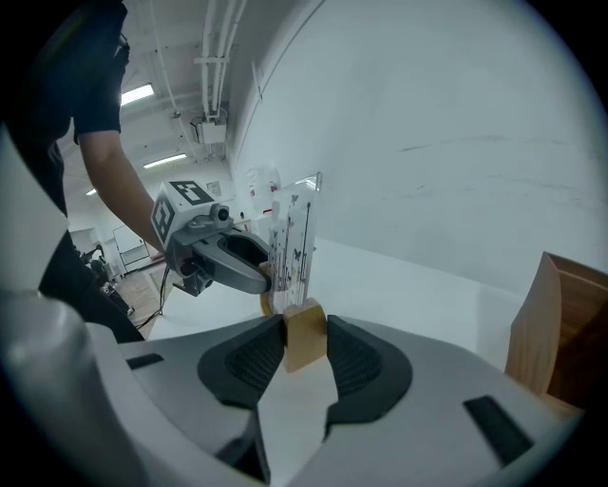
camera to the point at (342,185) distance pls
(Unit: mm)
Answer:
Its depth is about 682 mm.
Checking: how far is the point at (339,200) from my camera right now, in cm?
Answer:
I'd estimate 73.3 cm.
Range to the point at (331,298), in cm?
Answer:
26.8 cm, roughly.
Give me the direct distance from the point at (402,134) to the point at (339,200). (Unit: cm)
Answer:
42.3 cm or so.
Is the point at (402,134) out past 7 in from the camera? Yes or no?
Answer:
Yes.
